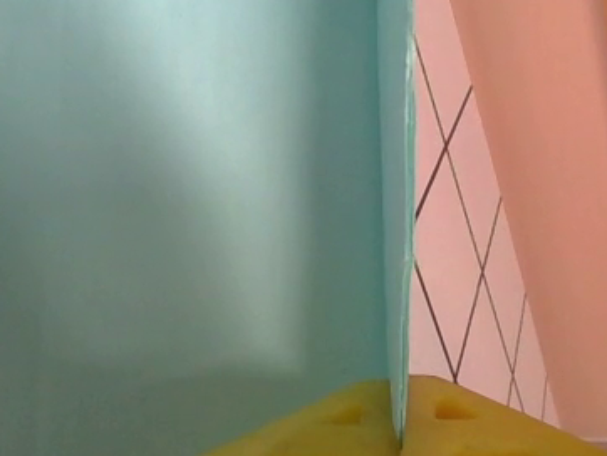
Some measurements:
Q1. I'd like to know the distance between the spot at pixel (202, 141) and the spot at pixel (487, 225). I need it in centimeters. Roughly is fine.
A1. 39 centimeters

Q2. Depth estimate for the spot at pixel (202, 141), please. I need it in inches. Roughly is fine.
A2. 5 inches

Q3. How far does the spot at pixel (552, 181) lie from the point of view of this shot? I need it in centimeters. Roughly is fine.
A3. 54 centimeters

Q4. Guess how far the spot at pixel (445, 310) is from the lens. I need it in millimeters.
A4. 378 millimeters

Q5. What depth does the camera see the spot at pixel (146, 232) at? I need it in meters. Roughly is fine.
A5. 0.12 meters

